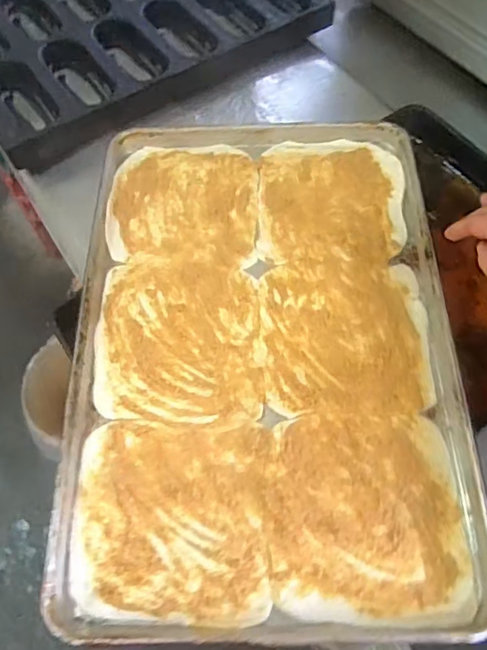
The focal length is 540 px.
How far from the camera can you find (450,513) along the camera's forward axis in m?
0.520

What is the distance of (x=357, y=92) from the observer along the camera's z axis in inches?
34.11

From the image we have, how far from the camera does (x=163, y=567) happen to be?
1.637ft

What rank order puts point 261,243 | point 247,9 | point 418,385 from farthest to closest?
1. point 247,9
2. point 261,243
3. point 418,385

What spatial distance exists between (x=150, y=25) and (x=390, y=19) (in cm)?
45.4

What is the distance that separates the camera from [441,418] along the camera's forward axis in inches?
22.07

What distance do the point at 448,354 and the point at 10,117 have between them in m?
0.749

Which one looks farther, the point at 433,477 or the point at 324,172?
the point at 324,172

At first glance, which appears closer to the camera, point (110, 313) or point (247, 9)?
point (110, 313)

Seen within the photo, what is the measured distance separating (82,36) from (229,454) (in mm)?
758

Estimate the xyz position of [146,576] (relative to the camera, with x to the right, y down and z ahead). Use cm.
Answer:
(-8.9, 23.1, 49.7)

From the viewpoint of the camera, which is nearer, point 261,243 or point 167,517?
point 167,517

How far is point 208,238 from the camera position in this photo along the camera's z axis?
26.69 inches

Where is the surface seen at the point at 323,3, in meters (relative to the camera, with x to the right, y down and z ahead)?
(0.139, -0.557, 0.914)

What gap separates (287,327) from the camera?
0.609m

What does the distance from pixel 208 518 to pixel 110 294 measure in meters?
0.280

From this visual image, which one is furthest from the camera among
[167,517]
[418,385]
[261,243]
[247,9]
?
[247,9]

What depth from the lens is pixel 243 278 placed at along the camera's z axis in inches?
25.30

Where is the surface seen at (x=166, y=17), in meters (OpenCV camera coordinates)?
(-0.134, -0.535, 0.922)

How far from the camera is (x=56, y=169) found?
827mm

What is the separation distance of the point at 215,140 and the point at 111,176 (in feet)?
0.504

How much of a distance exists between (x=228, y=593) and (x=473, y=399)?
34.7cm

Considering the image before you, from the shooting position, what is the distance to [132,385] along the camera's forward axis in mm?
583
